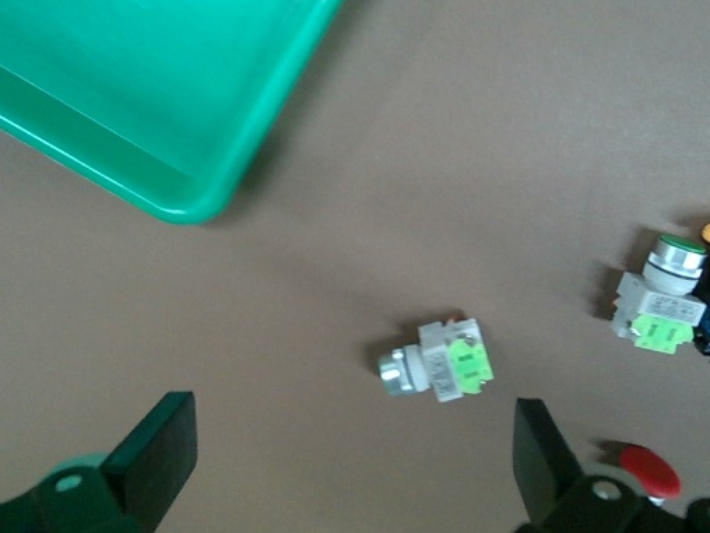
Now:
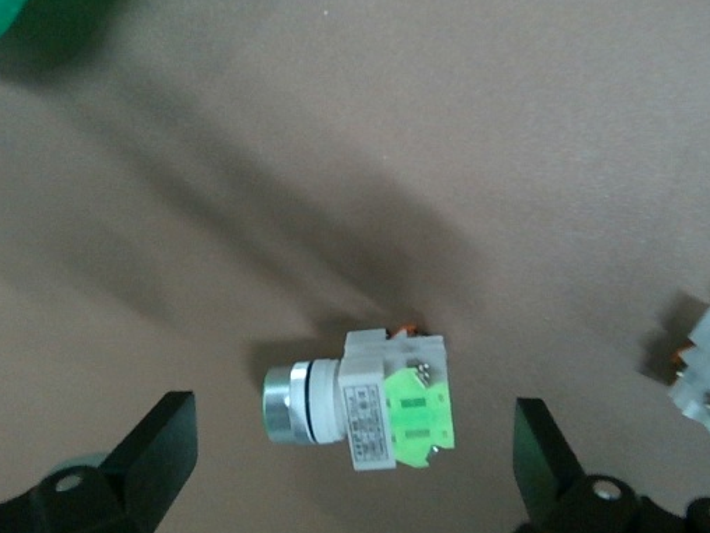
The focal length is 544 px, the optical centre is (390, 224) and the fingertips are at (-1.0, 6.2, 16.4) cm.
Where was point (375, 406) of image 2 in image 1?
[445, 363]
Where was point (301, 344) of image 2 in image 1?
[392, 339]
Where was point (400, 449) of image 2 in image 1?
[463, 385]
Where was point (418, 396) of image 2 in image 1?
[467, 353]
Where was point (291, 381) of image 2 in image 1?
[394, 360]
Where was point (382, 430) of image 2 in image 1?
[451, 376]
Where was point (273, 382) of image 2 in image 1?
[384, 362]
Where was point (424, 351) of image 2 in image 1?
[465, 329]
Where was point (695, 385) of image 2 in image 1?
[622, 318]
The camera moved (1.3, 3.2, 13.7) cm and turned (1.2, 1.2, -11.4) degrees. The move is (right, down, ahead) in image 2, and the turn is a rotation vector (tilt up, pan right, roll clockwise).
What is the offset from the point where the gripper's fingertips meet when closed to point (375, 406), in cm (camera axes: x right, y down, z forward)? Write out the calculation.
Match in image 1: (445, 363)
Lens distortion: small, but the parallax is too slight for a reliable depth
Estimated depth: about 17.2 cm
Right of the camera = (x - centre x) * depth / focal length = (375 - 390) * 17.2 / 544 = -0.5 cm
Down from the camera = (y - centre y) * depth / focal length = (406 - 224) * 17.2 / 544 = 5.8 cm
From the fingertips = (right, down, depth) - fingertips = (-0.5, 5.8, 17.2) - (-1.0, 6.2, 16.4) = (0.5, -0.4, 0.8) cm
Is that point where the fingertips would close? maybe
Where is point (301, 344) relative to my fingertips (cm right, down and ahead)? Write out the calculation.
Match in image 1: (392, 339)
Lens distortion: small
Without the rotation = (392, 339) rotated by (-1.2, -1.2, 11.4) degrees = (357, 348)
Shift in x = 357 - 301 = 56 px
Pixels from centre = 357 - 390 = -33 px
Depth = (focal length * move right - pixels from centre * move ahead) / shift = (544 * 1.3 - (-33) * 13.7) / 56 = (707.2 - (-452.1)) / 56 = 1159.3 / 56 = 20.7 cm
Right of the camera = (x - centre x) * depth / focal length = (301 - 390) * 20.7 / 544 = -3.4 cm
Down from the camera = (y - centre y) * depth / focal length = (344 - 224) * 20.7 / 544 = 4.6 cm
From the fingertips = (right, down, depth) - fingertips = (-3.4, 4.6, 20.7) - (-1.0, 6.2, 16.4) = (-2.4, -1.6, 4.3) cm
Is that point where the fingertips would close? no
